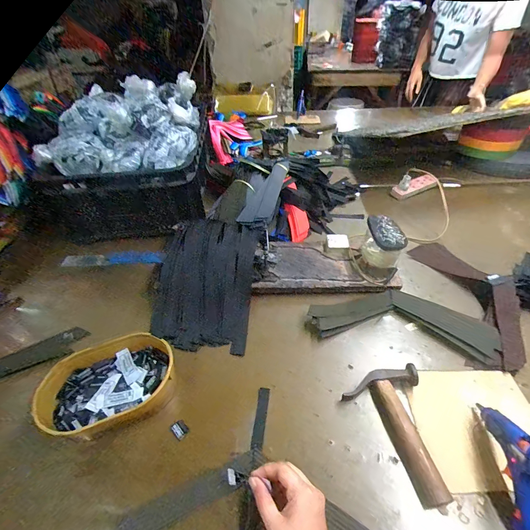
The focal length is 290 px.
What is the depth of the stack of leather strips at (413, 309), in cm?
53.6
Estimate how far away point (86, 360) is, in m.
0.428
